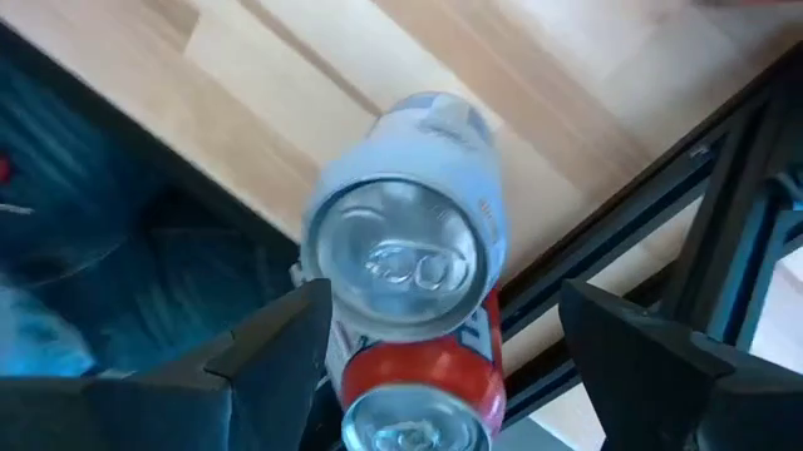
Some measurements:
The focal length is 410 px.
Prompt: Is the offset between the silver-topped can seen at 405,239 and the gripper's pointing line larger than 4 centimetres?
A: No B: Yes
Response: A

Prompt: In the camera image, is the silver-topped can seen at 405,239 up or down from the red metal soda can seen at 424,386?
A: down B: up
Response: B

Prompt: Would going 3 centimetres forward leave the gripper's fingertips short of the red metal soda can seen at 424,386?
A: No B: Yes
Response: A

